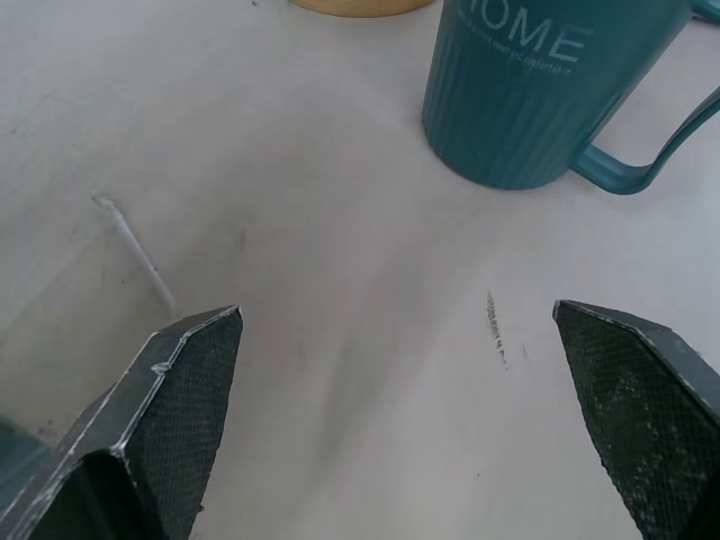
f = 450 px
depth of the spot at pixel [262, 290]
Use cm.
15.8
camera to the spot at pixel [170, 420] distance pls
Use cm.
6.5
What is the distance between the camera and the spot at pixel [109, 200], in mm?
173
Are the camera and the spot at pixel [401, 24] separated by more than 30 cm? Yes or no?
No
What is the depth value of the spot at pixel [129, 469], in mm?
56
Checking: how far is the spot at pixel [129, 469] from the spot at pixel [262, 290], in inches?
4.1
